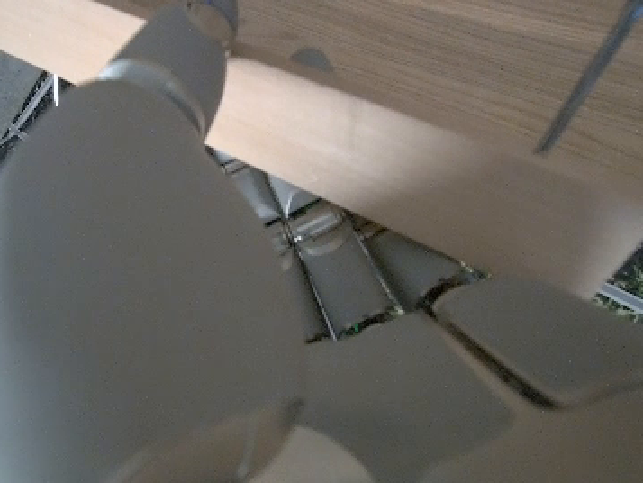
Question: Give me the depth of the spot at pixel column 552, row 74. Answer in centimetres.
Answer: 37.5 cm

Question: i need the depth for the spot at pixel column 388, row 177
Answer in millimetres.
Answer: 124 mm

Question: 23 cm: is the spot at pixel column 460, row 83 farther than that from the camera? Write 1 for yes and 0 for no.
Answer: 1

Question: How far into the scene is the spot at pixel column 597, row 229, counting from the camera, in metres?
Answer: 0.117 m

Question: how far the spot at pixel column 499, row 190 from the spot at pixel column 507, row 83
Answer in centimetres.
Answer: 33.2 cm

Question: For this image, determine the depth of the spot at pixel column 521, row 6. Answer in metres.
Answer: 0.334 m

